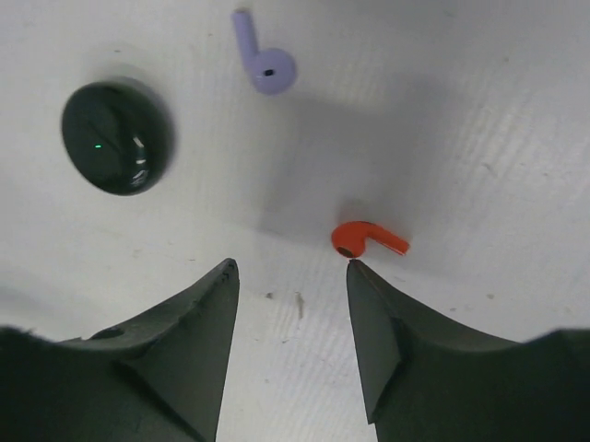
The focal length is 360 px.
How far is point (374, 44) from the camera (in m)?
0.126
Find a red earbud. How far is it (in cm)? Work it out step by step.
Location: (348, 237)
Edges: (332, 241), (398, 236)
Apparent span = √((398 - 332)² + (241 - 236)²) = 66 px
Physical span ≈ 2.8 cm
Depth = focal length × physical span / apparent span = 360 × 2.8 / 66 = 15.3 cm
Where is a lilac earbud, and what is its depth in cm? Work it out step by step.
Location: (271, 68)
Edges: (236, 33), (287, 87)
Apparent span = √((287 - 236)² + (87 - 33)²) = 74 px
Physical span ≈ 2.8 cm
Depth = focal length × physical span / apparent span = 360 × 2.8 / 74 = 13.6 cm
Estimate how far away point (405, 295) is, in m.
0.103
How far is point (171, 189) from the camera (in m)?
0.173
